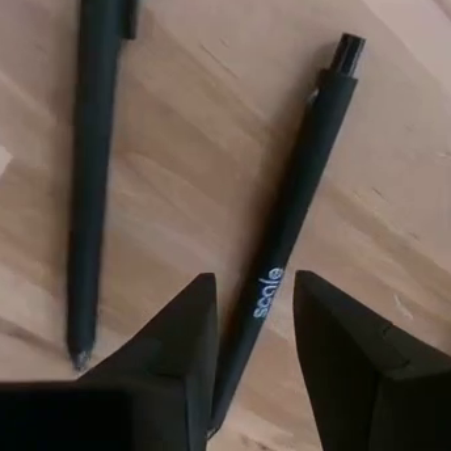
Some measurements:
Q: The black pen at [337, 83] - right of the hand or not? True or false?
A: true
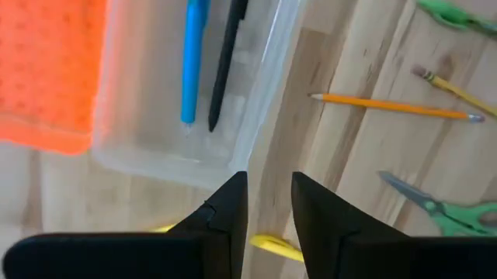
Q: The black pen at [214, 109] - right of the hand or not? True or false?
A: false
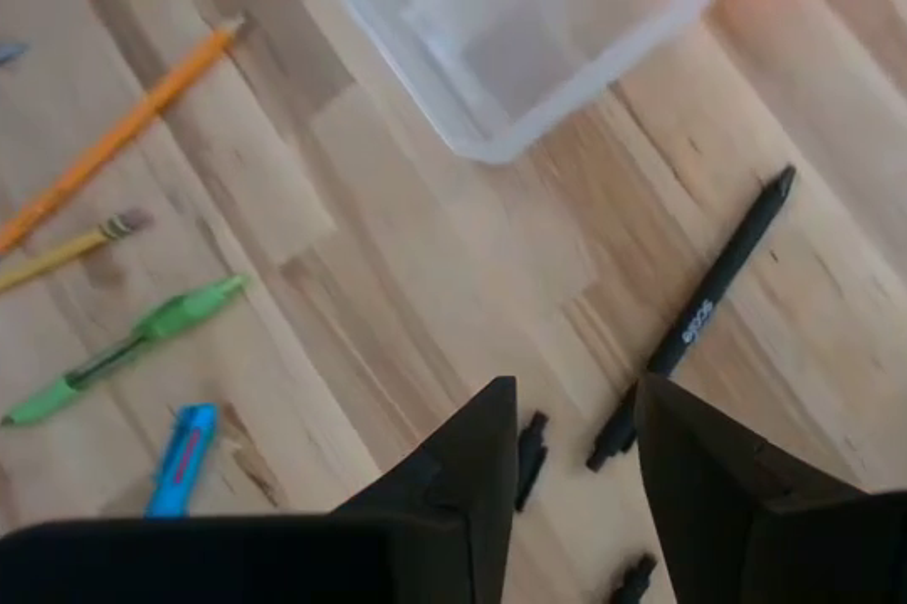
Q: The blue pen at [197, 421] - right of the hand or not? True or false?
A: false
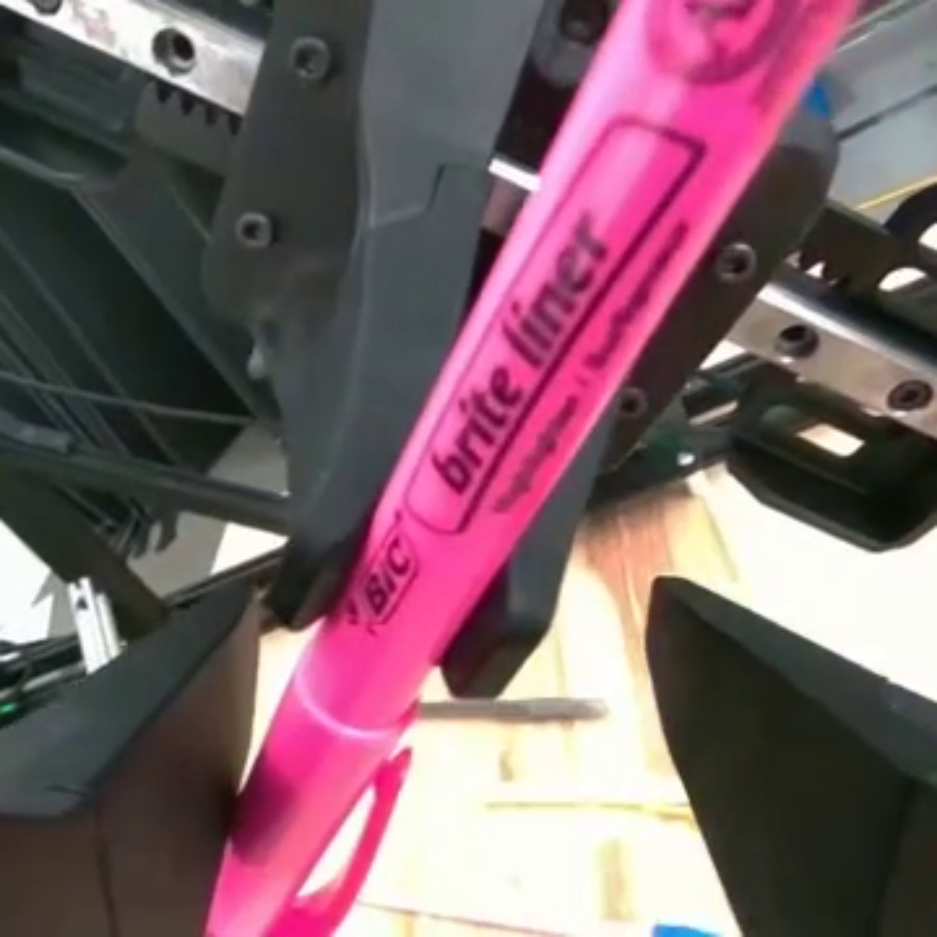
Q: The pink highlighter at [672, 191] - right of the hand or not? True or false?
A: true
